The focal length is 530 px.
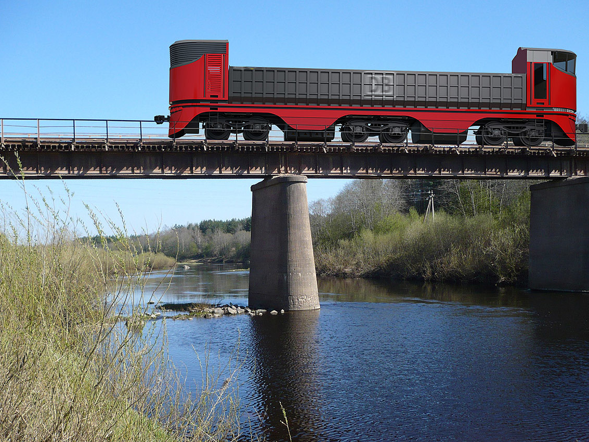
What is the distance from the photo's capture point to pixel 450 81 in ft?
85.8

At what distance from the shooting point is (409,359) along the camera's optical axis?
1481 centimetres

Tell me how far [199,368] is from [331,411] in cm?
421

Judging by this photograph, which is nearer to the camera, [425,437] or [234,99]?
[425,437]

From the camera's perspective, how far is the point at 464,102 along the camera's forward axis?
26.1 m

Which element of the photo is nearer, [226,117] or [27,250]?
[27,250]

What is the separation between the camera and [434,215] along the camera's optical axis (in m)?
53.2

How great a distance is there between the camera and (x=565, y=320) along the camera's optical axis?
66.6 feet

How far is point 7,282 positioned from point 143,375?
5.29 ft

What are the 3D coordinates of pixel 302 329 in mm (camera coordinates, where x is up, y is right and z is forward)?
(-4053, 314, 19685)

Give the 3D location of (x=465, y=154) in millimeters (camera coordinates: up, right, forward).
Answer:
(3345, 8606, 26408)

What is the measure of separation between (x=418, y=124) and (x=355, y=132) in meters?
3.82

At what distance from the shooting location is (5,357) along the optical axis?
4657mm

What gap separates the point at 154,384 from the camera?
583cm

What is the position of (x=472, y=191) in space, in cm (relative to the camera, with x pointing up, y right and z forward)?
(300, 1790, 5252)

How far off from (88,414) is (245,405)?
701 centimetres

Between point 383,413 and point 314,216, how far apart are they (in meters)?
59.3

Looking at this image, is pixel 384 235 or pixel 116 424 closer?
pixel 116 424

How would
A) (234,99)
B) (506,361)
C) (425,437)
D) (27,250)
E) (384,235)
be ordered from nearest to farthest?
(27,250) → (425,437) → (506,361) → (234,99) → (384,235)

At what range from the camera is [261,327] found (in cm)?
2043

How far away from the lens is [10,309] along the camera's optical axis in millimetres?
4960

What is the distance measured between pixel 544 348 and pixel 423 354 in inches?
150

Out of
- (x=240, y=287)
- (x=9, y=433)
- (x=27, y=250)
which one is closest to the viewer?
(x=9, y=433)
